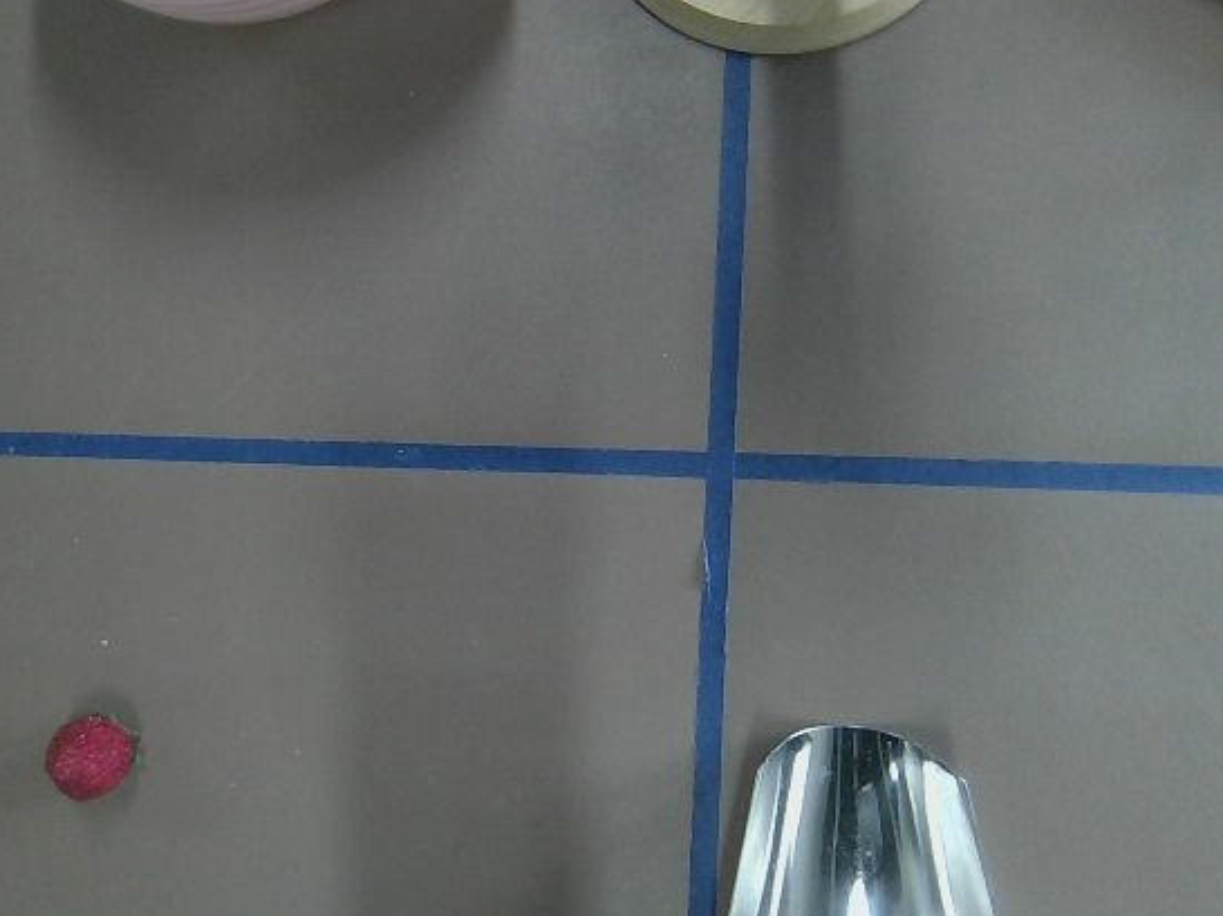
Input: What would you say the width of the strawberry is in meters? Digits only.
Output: 0.029
